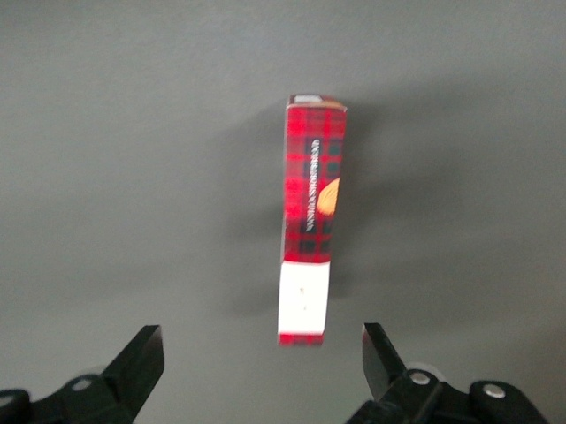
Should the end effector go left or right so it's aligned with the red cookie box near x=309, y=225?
right
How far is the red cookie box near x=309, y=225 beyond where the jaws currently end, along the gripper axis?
about 108 millimetres
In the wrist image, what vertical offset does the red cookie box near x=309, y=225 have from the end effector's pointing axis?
up: 28 millimetres
